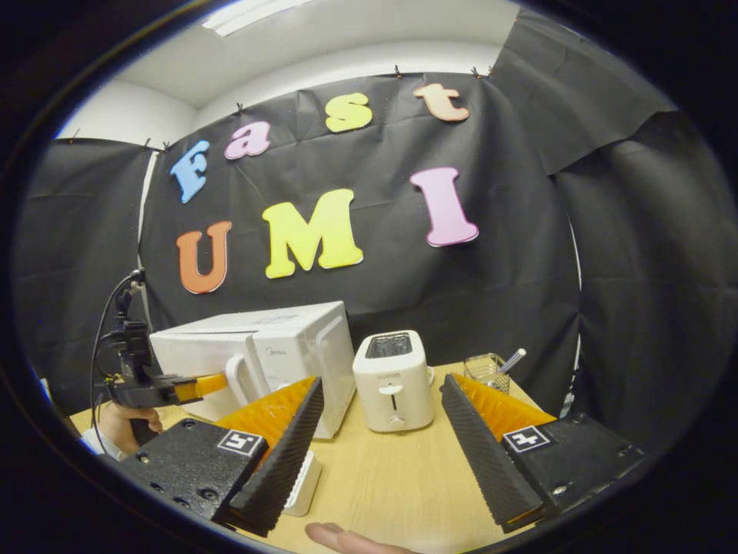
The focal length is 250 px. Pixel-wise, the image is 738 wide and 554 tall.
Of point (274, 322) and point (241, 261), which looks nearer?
point (274, 322)

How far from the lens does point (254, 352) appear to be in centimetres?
34.1

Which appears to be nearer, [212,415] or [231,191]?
[212,415]

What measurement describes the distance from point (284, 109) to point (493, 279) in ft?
3.898

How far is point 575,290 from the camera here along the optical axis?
0.608 metres

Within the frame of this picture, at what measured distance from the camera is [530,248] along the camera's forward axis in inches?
25.76

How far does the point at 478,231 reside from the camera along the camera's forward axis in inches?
27.26

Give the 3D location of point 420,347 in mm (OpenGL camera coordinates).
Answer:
(89, -139, -407)

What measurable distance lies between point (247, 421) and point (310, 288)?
0.720 meters

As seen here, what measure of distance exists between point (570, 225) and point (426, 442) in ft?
2.730

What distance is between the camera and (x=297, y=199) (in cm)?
82.4

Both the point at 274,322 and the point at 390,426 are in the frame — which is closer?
the point at 390,426

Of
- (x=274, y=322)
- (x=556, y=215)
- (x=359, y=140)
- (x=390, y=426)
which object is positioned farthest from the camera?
(x=359, y=140)

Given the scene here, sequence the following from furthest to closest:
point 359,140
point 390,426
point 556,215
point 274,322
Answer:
point 359,140, point 556,215, point 274,322, point 390,426

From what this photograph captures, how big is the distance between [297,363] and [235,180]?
923 mm

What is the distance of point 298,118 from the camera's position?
32.82 inches

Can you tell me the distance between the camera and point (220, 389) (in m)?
0.339

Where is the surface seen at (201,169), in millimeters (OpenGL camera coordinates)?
(-767, 563, -836)

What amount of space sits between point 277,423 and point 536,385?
0.903 metres

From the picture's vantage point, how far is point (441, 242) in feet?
2.335

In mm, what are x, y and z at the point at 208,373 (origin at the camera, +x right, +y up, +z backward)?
(-297, -199, -352)

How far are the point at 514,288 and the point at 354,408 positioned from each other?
595mm

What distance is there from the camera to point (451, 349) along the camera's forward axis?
696mm
